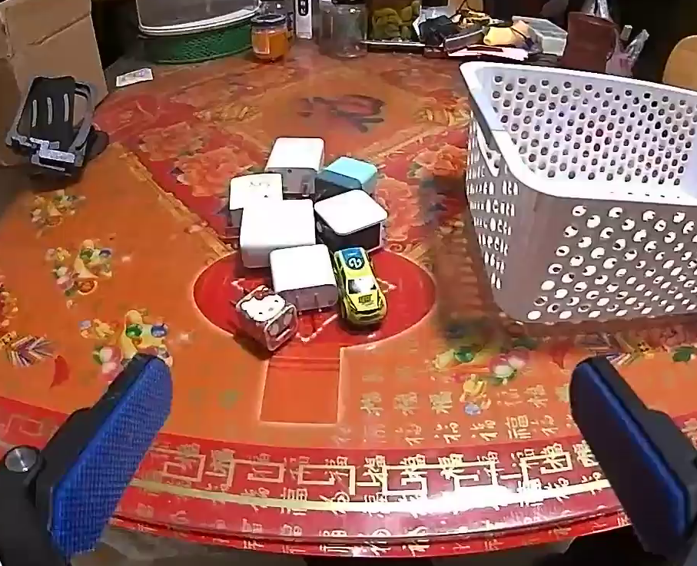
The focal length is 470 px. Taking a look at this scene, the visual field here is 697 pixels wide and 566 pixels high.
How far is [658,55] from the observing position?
3.134 feet

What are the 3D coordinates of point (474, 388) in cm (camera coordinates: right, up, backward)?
(8.0, -6.9, -29.1)

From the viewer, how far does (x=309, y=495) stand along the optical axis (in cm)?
24.4

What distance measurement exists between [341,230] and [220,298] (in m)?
0.105

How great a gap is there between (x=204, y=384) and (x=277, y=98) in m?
0.449

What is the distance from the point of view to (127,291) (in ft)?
1.152

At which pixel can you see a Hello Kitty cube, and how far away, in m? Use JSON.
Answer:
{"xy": [266, 316], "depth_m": 0.294}

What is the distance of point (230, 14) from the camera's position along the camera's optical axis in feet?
2.360

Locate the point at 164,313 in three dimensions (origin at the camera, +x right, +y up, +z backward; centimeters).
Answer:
(-13.8, -2.6, -33.7)

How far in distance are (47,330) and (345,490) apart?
254 mm

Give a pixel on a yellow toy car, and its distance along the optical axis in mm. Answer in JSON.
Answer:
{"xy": [357, 287], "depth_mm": 322}

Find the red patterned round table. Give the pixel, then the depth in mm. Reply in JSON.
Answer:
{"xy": [385, 451], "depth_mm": 263}

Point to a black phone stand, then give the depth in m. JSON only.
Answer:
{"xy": [54, 125], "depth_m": 0.449}

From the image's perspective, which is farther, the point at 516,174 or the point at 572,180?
the point at 572,180

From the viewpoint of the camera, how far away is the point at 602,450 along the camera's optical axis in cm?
9.4

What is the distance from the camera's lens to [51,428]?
0.849 ft

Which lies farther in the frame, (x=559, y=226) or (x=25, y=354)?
(x=25, y=354)

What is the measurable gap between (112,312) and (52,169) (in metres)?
0.222

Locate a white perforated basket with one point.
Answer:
(630, 197)

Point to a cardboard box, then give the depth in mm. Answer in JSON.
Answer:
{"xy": [24, 44], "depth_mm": 407}

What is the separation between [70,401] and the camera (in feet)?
0.906

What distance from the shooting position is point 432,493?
0.243 m
